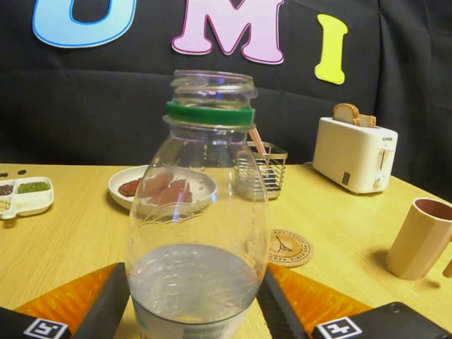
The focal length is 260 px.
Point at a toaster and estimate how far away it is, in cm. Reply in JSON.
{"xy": [353, 155], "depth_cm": 51.5}
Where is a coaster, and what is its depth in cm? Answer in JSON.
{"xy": [289, 252], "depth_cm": 29.0}
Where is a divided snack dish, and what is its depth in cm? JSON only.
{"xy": [1, 207], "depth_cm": 31.1}
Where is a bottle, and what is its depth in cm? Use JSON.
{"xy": [200, 231], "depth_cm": 9.3}
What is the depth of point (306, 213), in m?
0.42
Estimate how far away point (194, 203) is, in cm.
9.3
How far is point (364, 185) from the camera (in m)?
0.50
